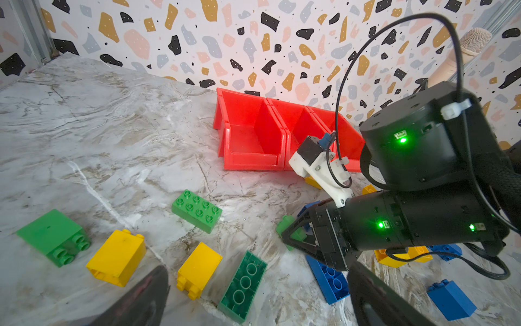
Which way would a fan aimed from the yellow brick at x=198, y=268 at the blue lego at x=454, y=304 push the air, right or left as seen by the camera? Right.
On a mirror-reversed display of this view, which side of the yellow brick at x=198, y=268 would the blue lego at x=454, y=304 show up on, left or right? Left.
